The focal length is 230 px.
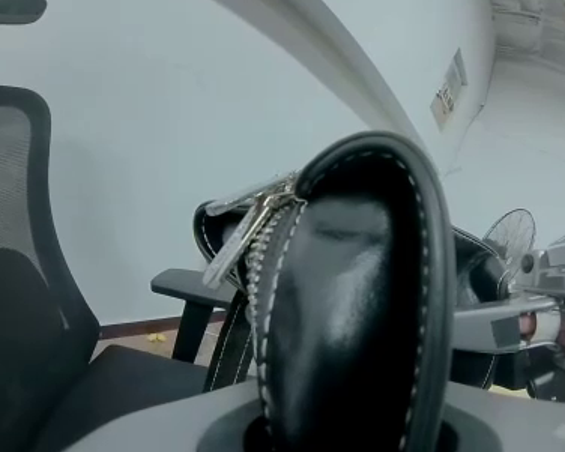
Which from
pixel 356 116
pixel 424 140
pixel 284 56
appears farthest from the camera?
pixel 424 140

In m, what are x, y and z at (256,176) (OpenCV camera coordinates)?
(-0.108, -0.201, 0.941)

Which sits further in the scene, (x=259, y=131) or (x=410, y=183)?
(x=259, y=131)

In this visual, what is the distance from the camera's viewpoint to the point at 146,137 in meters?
0.664

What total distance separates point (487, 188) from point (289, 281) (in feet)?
7.052

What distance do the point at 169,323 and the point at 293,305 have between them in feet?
3.697

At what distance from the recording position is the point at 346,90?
37.80 inches

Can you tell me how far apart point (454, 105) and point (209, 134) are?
168.1 cm

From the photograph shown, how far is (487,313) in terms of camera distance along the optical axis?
0.097 m

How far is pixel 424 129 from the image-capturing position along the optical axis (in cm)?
121.0

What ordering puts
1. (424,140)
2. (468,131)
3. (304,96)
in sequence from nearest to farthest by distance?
(304,96)
(424,140)
(468,131)

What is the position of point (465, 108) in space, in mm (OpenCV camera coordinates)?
(1407, -1041, 1404)

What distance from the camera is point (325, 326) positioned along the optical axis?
0.212ft

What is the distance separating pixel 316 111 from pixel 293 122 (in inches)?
4.74

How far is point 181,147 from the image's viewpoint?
739 millimetres

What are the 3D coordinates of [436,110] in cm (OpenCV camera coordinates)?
(94.5, -80.3, 120.4)

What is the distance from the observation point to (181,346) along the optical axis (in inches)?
18.16

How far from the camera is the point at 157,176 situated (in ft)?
2.411

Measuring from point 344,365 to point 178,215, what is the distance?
2.867 ft

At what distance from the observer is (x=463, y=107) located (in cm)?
138.2

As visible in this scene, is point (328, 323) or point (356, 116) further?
point (356, 116)

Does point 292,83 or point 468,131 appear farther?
point 468,131

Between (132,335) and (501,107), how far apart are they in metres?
3.023
